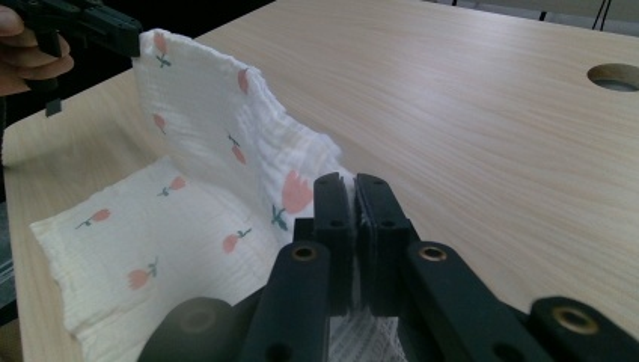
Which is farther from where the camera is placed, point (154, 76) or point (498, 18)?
point (498, 18)

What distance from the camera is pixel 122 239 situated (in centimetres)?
27.6

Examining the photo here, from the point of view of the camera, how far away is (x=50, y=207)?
32.5cm

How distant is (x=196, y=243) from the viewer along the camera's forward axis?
257mm

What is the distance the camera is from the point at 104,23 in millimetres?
244

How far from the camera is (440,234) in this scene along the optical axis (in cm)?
22.6

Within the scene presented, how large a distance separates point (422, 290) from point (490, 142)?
10.07 inches

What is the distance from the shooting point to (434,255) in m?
0.07

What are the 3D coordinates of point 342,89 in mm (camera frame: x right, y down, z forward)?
(27, -103, 373)

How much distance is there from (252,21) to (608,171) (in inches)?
21.33

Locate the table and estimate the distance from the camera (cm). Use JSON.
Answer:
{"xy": [466, 113], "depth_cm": 30.8}

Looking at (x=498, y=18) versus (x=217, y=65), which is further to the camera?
(x=498, y=18)

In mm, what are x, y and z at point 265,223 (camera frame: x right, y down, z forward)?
(-42, 34, 260)

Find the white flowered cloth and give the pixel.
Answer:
[219,142]

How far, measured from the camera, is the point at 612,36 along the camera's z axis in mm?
351

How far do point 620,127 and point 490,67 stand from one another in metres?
0.13

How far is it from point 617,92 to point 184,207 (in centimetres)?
39.9

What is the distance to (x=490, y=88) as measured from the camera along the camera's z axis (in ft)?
1.07

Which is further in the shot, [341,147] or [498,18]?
[498,18]
